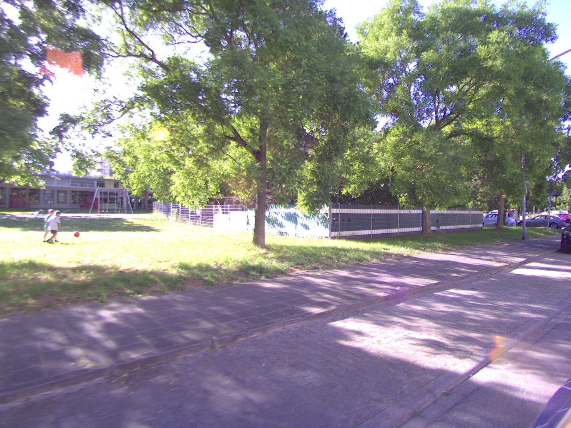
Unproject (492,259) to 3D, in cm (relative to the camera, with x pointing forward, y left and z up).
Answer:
(1020, -596, -127)

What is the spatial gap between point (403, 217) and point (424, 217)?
268cm

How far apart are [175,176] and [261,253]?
5.57m

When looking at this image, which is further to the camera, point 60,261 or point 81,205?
point 81,205

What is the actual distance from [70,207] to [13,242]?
37183 mm

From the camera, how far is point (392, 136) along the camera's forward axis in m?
12.3

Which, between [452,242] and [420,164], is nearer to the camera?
[420,164]

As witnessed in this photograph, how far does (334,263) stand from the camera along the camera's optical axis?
8.46 meters

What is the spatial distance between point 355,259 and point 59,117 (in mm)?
8593

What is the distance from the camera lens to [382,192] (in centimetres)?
1886

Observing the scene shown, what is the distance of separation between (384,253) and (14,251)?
1079cm

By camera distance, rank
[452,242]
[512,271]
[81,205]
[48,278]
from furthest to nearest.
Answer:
[81,205] → [452,242] → [512,271] → [48,278]

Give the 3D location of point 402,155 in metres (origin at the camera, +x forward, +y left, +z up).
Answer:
(14.35, -4.76, 2.26)

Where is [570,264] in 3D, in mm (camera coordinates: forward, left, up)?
(10303, -8319, -1423)

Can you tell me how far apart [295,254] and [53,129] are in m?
7.05

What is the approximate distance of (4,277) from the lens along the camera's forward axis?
616 centimetres

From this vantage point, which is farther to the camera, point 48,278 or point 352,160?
point 352,160

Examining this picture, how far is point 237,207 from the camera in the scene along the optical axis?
2292cm

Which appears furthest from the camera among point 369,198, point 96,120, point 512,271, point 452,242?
point 369,198

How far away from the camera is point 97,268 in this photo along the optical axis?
7131 mm

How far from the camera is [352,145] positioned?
963 cm

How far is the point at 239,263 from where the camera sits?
785 centimetres

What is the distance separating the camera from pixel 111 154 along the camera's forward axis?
1049 centimetres
